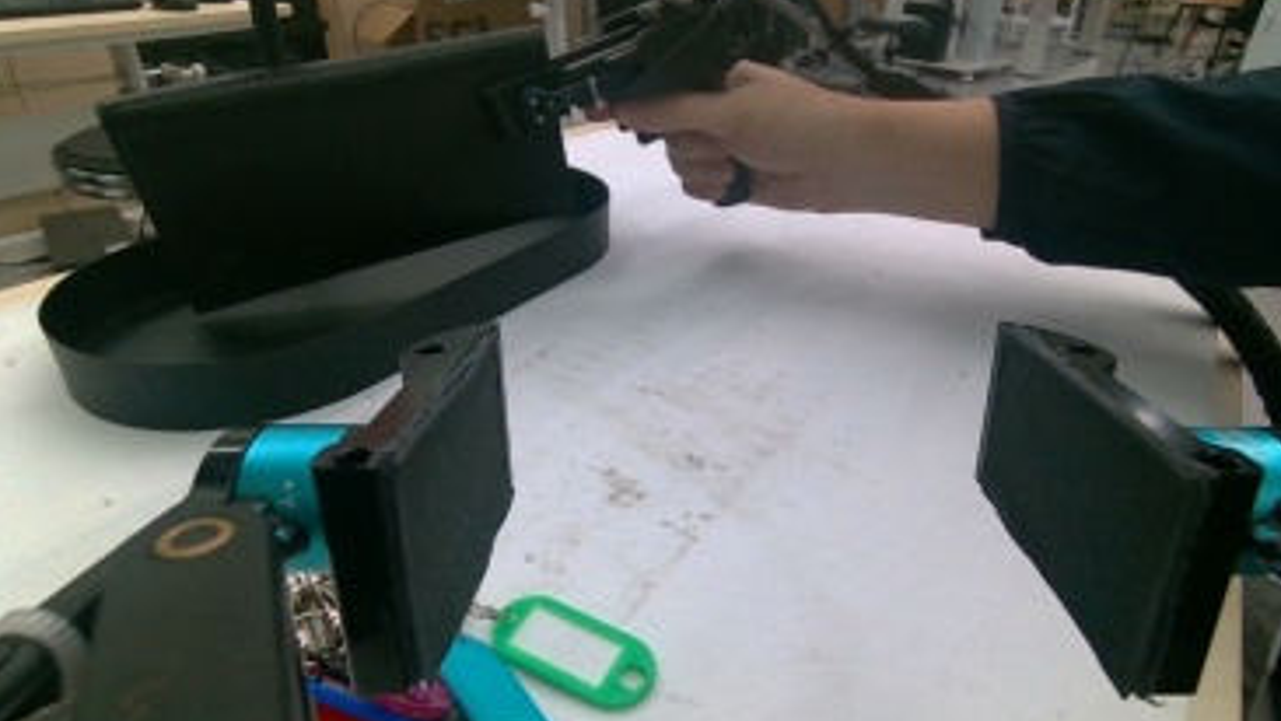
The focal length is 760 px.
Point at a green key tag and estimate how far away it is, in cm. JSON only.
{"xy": [547, 635], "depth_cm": 21.3}
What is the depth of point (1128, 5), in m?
3.38
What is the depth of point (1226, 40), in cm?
329.2
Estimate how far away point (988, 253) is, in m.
0.47
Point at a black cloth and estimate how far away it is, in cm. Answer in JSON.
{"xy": [1223, 183], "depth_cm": 33.5}
